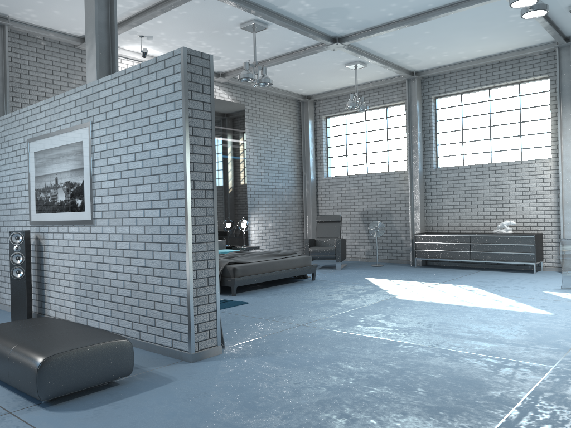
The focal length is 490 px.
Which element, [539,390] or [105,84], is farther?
[105,84]

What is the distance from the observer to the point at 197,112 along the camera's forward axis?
400 centimetres

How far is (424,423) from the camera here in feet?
8.81

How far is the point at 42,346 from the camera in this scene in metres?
3.21

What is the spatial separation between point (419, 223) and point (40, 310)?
7.17 metres

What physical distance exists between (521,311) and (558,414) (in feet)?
9.76

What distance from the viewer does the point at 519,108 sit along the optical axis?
928cm

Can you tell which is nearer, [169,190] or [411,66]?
[169,190]

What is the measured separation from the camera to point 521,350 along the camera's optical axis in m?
4.00

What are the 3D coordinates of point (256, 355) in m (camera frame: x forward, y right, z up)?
(4.07, -0.24, -1.16)

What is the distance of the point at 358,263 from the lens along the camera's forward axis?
10.9m

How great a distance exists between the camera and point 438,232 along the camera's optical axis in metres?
10.1

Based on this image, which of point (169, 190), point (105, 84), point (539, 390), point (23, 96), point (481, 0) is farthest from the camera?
point (23, 96)

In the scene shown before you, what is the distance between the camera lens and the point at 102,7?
197 inches

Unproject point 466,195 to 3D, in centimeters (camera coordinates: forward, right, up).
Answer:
(979, 358, 37)

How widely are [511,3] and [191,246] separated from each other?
12.6ft

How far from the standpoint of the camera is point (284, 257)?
819 centimetres

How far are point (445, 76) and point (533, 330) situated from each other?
6699 millimetres

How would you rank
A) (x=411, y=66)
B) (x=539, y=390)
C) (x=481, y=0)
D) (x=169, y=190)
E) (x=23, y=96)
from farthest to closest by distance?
(x=411, y=66) → (x=23, y=96) → (x=481, y=0) → (x=169, y=190) → (x=539, y=390)

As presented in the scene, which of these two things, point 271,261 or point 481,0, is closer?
point 481,0

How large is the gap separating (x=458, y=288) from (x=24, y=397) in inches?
226

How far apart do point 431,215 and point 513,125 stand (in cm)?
232

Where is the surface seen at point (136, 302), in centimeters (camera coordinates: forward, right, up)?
(440, -132, -79)
